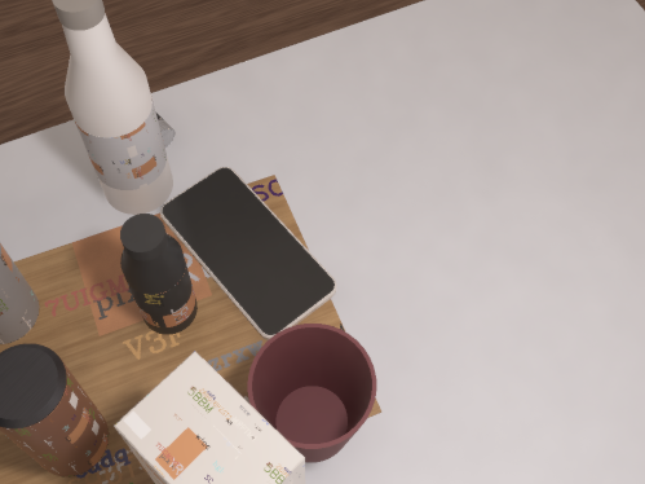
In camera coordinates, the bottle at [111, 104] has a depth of 59 centimetres.
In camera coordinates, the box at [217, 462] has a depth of 47 centimetres.
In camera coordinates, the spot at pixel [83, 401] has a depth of 55 centimetres.
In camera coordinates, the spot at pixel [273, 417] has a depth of 62 centimetres.
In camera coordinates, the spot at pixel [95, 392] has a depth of 64 centimetres.
